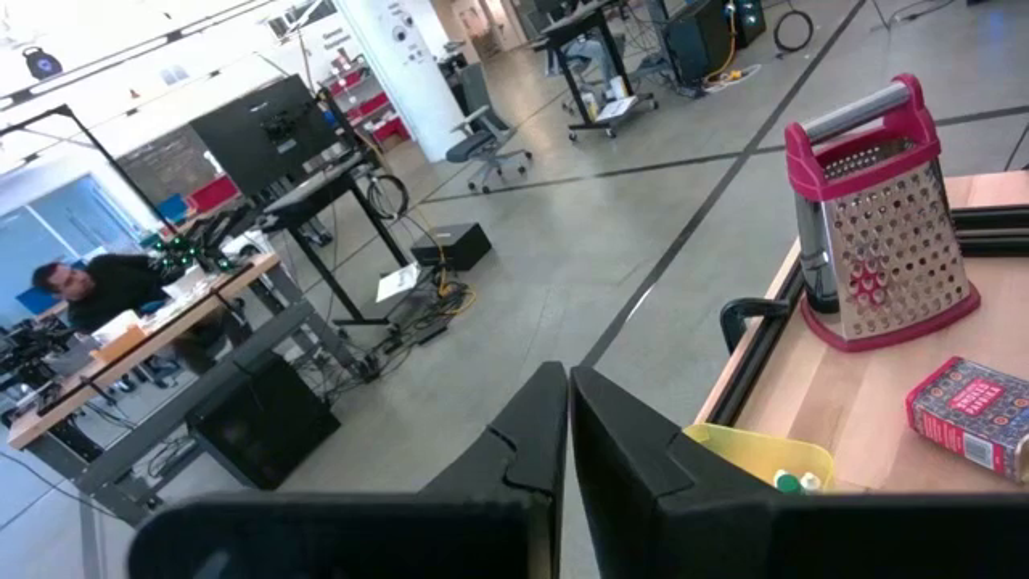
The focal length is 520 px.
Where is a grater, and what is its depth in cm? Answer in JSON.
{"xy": [888, 287], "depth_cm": 51.1}
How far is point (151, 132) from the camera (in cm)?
452.9
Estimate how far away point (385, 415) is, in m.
2.550
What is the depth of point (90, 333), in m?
2.484
